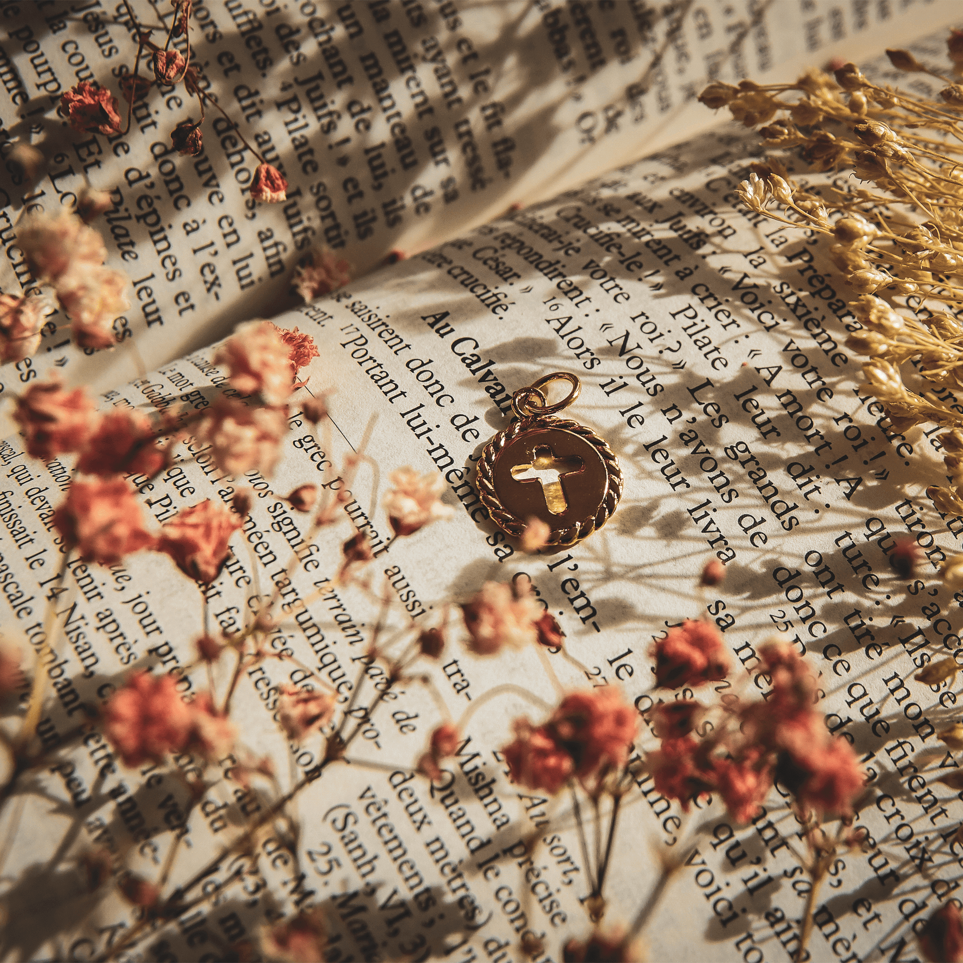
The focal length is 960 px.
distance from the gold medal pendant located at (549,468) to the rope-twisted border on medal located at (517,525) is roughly 6 mm
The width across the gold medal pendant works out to 12 mm.
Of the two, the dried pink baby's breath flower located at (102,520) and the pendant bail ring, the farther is the pendant bail ring.
